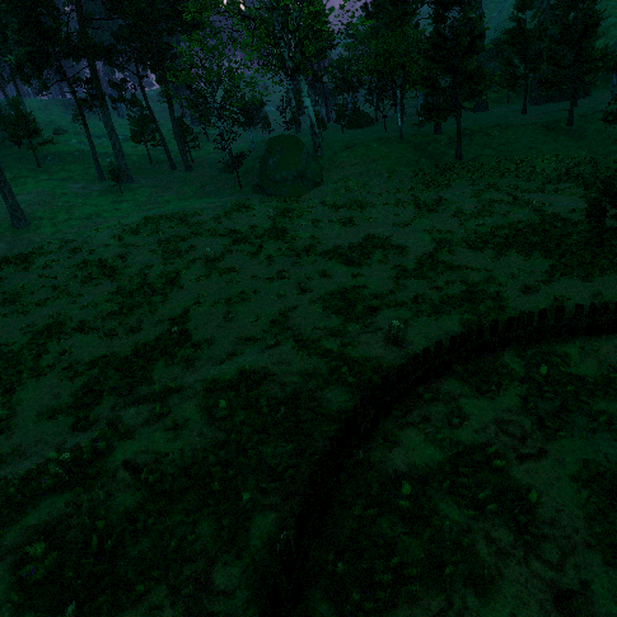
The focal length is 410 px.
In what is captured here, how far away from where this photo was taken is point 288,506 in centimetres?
897

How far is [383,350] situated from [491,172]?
26.1 m

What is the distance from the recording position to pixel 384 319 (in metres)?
16.1

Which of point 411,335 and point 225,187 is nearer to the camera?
point 411,335

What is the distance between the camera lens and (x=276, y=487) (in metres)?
9.34

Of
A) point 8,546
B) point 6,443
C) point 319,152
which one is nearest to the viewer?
point 8,546

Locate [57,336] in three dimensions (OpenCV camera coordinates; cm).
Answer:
(-1139, 118, 1933)

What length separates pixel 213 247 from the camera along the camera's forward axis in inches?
1068

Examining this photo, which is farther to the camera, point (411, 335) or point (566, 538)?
point (411, 335)

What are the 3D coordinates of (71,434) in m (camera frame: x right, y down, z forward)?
(-7.03, 3.69, 12.89)

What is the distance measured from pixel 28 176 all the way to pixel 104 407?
50.4 m

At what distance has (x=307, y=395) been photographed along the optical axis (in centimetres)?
1170

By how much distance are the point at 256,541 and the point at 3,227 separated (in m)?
40.9

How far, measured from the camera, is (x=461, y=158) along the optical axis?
3551cm

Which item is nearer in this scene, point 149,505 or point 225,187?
point 149,505

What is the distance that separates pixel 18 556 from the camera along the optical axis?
8457 millimetres

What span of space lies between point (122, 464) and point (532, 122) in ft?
143

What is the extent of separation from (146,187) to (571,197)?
4405 cm

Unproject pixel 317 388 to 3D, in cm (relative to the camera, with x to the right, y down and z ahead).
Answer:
(29, 228, 1207)

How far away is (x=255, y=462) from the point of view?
9943 mm

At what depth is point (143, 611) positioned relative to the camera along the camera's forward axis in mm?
7415

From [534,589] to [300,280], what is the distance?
51.3ft

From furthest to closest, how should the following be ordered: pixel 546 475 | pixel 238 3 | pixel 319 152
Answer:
pixel 319 152 → pixel 238 3 → pixel 546 475
